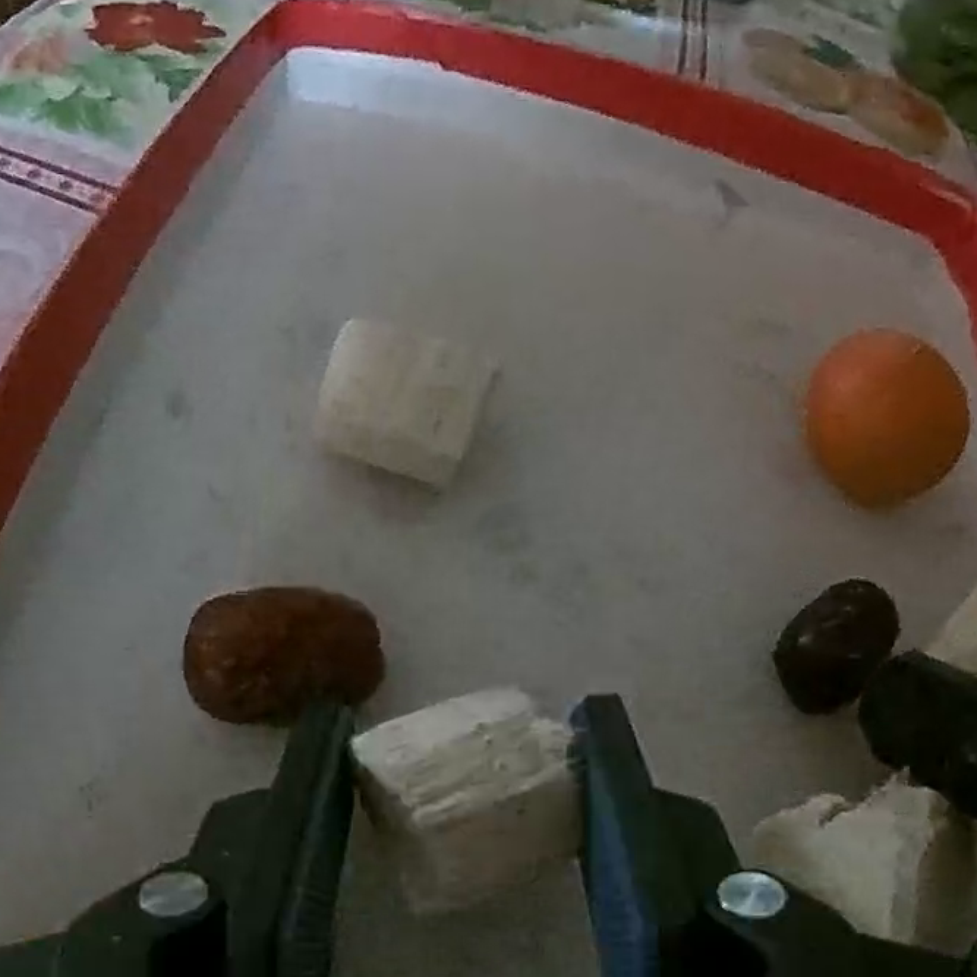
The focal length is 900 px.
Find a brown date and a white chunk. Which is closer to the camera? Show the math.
Brown date: pixel (280, 652), depth ~ 12.3 cm
White chunk: pixel (406, 402), depth ~ 14.5 cm
Compare the depths: 12.3 < 14.5
Answer: brown date
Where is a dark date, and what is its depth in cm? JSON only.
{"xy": [835, 643], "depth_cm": 14.0}
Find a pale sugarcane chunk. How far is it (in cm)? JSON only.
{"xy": [470, 791], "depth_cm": 10.1}
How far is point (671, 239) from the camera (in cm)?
21.3
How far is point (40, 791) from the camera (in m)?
0.119
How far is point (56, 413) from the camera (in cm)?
14.5
